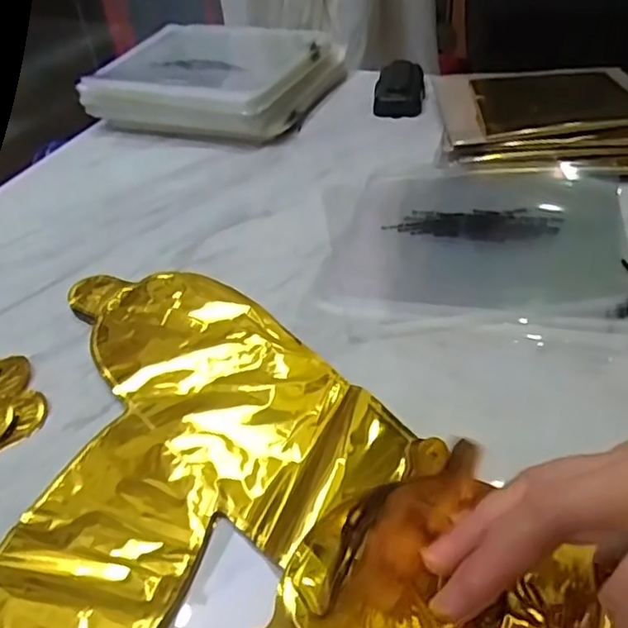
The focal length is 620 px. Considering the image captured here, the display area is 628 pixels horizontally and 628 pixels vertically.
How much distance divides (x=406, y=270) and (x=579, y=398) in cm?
15.2

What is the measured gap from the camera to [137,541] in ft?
0.986

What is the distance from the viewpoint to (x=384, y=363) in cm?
38.2

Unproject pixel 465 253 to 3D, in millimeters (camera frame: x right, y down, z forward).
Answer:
(113, -45, 463)

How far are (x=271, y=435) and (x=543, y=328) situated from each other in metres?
0.183

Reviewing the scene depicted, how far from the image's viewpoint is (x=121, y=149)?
0.660 metres

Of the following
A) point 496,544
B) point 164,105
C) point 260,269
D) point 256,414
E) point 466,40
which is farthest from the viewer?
point 466,40

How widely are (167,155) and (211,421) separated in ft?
1.242

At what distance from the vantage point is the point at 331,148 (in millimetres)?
620

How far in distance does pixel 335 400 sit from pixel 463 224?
0.690 ft

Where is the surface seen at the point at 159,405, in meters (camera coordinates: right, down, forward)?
(-0.090, 0.053, 0.362)

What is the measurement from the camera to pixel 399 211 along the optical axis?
50.7 centimetres

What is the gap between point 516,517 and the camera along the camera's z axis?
22.1cm

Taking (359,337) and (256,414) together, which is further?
(359,337)

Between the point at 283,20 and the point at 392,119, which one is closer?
the point at 392,119

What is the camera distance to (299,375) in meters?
0.373

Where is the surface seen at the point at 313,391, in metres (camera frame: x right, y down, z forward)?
(0.000, 0.045, 0.362)

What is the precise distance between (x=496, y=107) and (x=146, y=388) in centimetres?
42.2

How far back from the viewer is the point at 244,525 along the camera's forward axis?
0.302 meters

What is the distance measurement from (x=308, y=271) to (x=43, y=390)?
19.6 cm

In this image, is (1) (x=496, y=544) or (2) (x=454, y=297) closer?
(1) (x=496, y=544)

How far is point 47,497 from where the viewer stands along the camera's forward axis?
320 millimetres

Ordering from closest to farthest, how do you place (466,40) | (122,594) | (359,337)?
(122,594)
(359,337)
(466,40)
